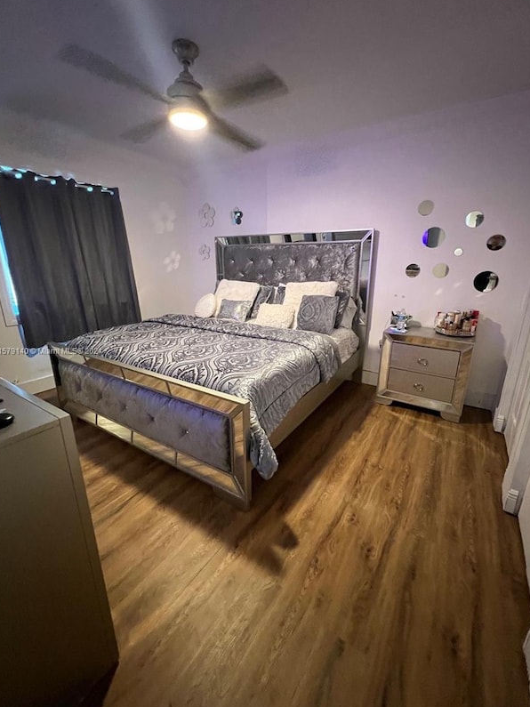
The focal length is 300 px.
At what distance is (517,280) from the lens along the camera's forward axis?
7.55 feet

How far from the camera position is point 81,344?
228 cm

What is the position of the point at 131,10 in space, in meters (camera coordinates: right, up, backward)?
(-0.62, 1.59, -1.38)

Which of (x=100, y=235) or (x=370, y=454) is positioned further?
(x=100, y=235)

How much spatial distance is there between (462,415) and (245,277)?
262cm

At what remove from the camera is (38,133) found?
262 cm

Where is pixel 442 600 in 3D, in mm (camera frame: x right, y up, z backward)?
(717, -997, -1194)

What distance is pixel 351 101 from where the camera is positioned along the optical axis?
214 cm

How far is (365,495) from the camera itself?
5.61 ft

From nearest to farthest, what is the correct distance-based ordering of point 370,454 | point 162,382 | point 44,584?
point 44,584, point 162,382, point 370,454

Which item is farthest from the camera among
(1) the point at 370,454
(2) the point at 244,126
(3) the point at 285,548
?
(2) the point at 244,126

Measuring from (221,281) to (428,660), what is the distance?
10.8ft

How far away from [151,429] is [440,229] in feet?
9.05

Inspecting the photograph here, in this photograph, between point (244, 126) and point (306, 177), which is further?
point (306, 177)

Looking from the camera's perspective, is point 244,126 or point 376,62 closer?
point 376,62

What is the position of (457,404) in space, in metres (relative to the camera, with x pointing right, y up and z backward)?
(1.54, -0.40, -2.34)

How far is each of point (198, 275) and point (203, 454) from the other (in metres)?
3.04

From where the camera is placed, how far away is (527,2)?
1.29m

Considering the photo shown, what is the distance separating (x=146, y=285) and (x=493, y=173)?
143 inches

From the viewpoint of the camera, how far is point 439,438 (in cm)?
220

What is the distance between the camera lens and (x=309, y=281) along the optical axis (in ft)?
10.1

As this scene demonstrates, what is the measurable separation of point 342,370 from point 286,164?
2.24 meters

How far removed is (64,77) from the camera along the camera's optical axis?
1.95 meters
